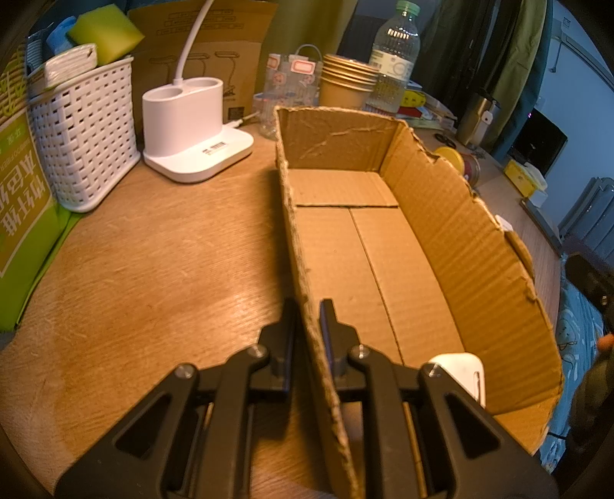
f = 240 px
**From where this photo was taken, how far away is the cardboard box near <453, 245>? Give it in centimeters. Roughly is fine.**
I'd say 15 cm.

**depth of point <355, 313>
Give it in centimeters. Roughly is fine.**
I'd estimate 14 cm.

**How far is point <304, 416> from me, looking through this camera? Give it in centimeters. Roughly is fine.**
The depth is 10 cm.

